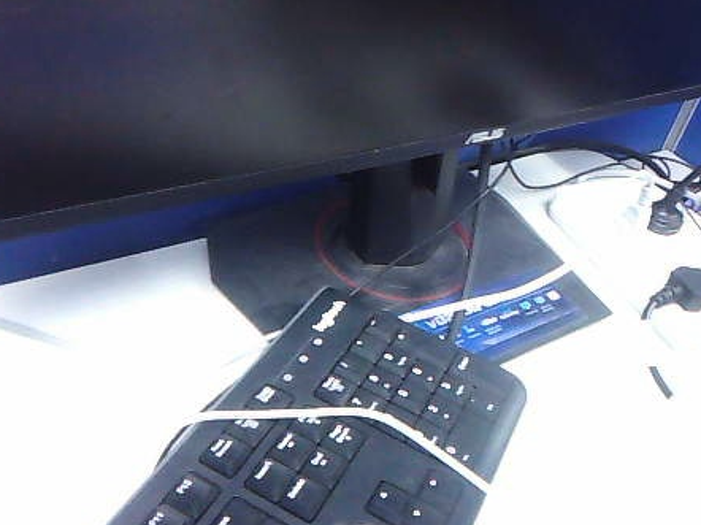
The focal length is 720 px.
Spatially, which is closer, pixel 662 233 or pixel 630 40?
pixel 630 40

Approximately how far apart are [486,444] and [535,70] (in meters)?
0.224

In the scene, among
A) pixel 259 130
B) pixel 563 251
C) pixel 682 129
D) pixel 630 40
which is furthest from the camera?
pixel 682 129

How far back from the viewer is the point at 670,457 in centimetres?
43.5

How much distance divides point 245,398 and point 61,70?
19.1 cm

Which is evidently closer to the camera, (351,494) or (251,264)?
(351,494)

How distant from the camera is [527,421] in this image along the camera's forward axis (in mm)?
446

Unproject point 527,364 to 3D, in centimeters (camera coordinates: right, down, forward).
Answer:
(12.0, 6.9, 48.2)

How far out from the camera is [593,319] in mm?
521

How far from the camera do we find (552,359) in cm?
48.9

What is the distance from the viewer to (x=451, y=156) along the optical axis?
0.499 m

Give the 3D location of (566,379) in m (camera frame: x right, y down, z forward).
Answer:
(0.146, 0.079, 0.476)

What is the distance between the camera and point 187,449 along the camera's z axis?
1.209 feet

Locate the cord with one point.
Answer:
(319, 413)

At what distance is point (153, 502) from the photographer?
13.60 inches

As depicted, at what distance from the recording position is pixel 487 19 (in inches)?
14.99

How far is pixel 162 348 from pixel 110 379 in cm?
3.7

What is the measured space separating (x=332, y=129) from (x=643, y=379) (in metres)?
0.280
